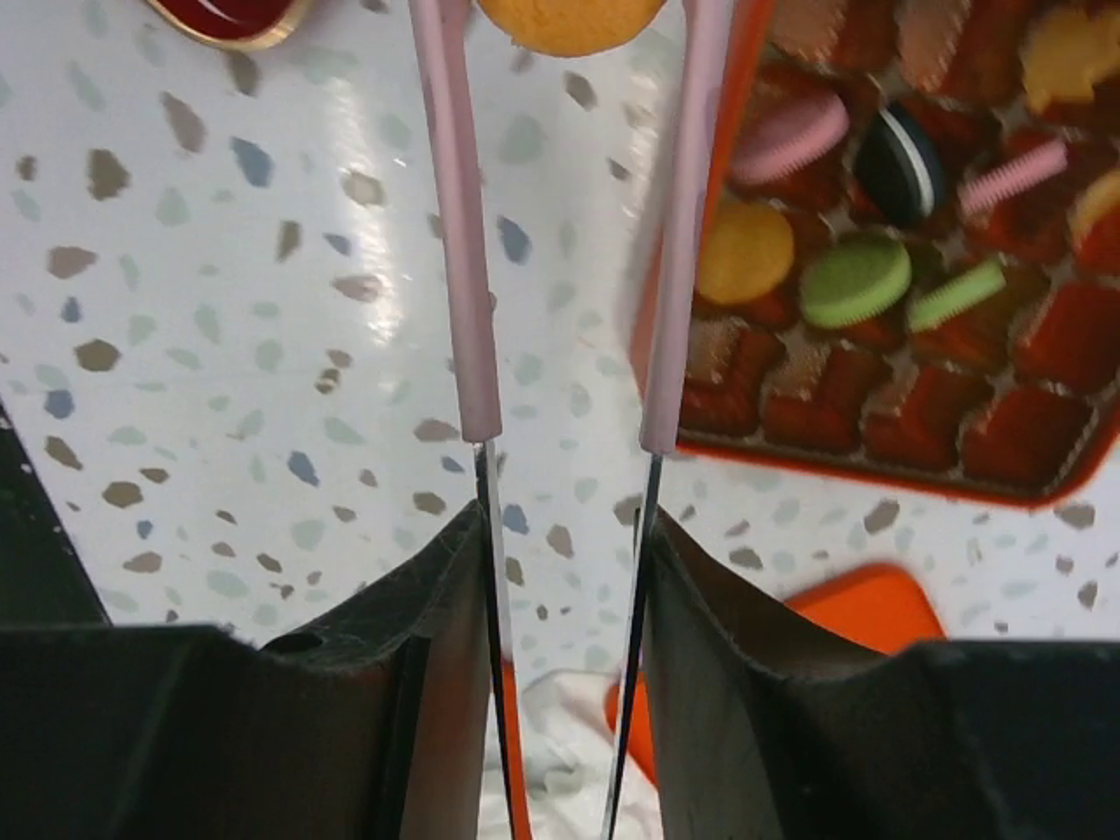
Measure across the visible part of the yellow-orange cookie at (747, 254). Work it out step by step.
True size ≈ 3.7 cm
Endpoints: (731, 304), (764, 205)
Apparent size = sqrt((764 - 731)^2 + (304 - 205)^2) = 104 px
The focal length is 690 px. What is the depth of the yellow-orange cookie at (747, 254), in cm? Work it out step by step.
Distance = focal length * true size / apparent size = 690 * 3.7 / 104 = 24.5 cm
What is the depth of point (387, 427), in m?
0.31
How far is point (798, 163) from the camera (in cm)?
22.6
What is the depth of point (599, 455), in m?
0.32
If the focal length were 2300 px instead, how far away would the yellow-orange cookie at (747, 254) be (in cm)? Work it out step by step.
Distance = focal length * true size / apparent size = 2300 * 3.7 / 104 = 81.8 cm
